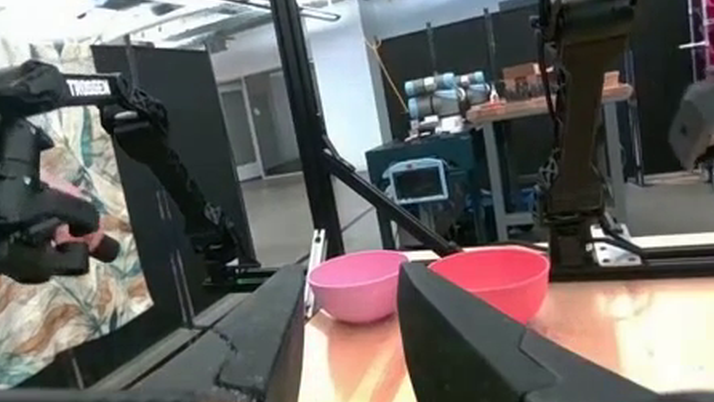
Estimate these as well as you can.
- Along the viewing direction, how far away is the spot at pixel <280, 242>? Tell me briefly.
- I'd say 4.50 metres.
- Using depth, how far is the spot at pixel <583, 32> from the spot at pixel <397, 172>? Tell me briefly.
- My estimate is 2.22 metres.
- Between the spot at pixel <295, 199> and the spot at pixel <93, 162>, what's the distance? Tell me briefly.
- Somewhere around 2.88 metres.
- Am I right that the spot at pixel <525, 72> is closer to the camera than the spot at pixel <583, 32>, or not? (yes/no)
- No
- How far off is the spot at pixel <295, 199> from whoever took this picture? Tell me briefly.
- Its depth is about 5.39 metres.
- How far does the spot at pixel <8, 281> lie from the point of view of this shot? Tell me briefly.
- I'd estimate 2.26 metres.
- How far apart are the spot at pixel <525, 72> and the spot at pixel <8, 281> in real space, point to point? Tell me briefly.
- Just about 2.87 metres.
